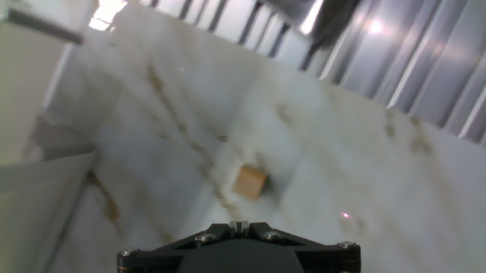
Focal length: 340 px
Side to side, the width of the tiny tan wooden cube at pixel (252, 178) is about 3 centimeters.
